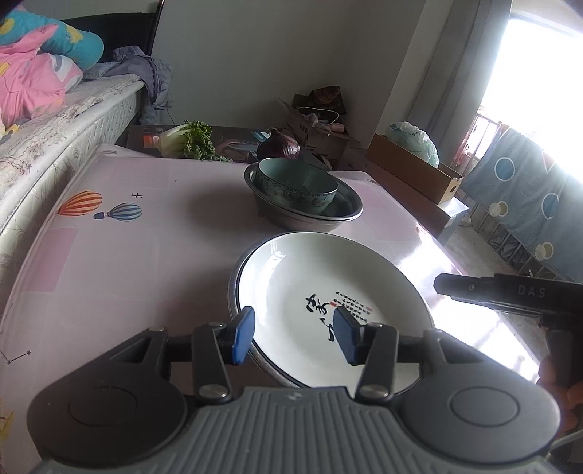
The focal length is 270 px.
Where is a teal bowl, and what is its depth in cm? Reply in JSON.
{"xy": [296, 190], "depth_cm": 32.6}
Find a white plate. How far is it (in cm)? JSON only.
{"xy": [294, 279], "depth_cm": 27.0}
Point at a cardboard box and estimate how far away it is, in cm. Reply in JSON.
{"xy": [440, 183], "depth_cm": 90.2}
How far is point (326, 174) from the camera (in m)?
0.397
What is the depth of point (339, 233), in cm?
38.8
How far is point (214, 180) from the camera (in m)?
0.405
